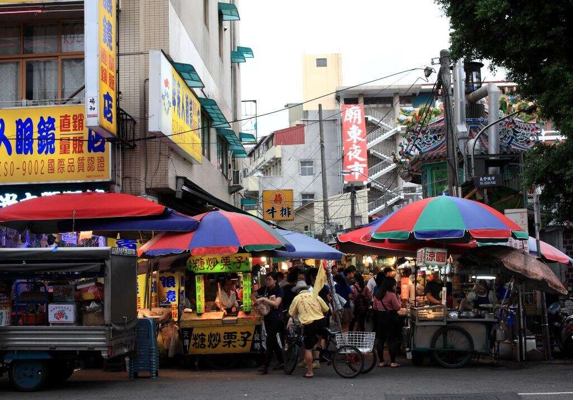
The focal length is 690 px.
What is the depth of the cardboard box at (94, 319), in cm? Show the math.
Edge pixels: (82, 318), (103, 318)
Actual span ≈ 33.4 cm
Apparent span = 103 - 82 = 21 px
Depth = focal length × actual span / apparent span = 690 × 33.4 / 21 = 1097.4 cm
